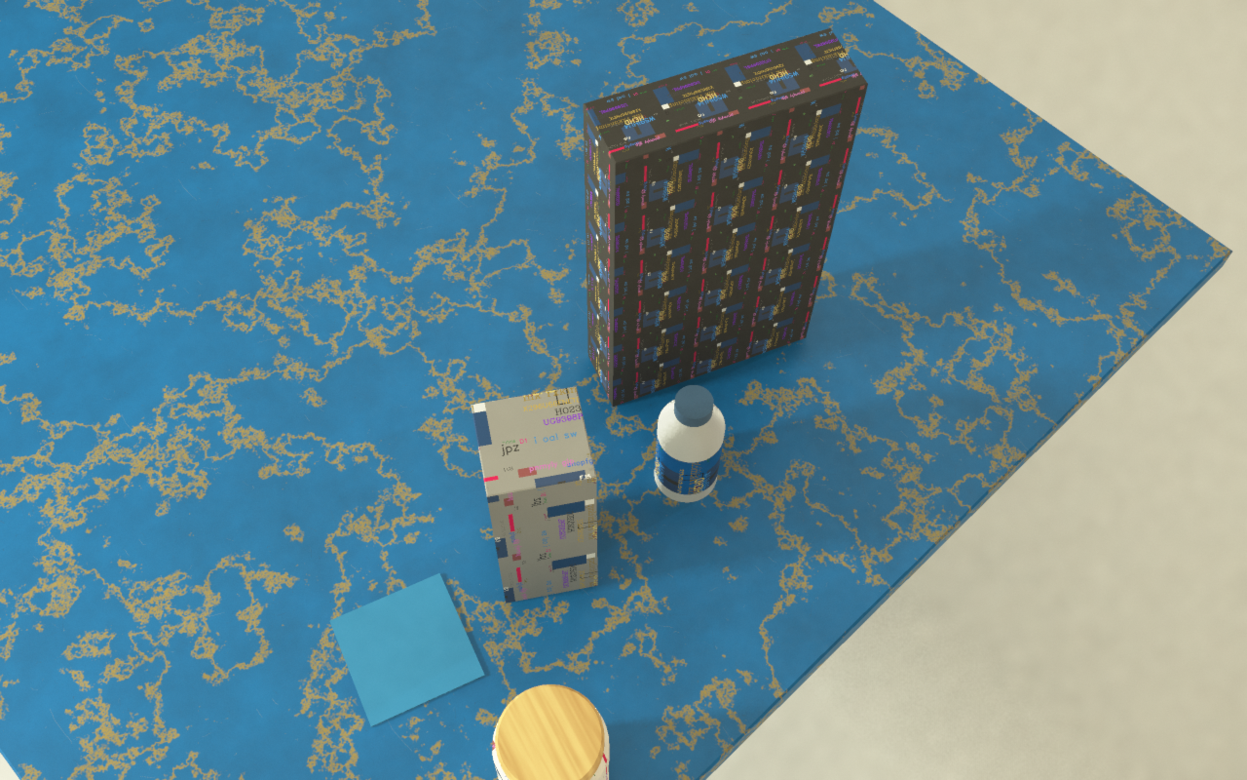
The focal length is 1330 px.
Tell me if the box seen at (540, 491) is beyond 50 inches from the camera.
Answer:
no
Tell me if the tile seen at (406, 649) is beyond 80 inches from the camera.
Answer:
no
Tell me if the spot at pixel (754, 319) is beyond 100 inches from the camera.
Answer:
no
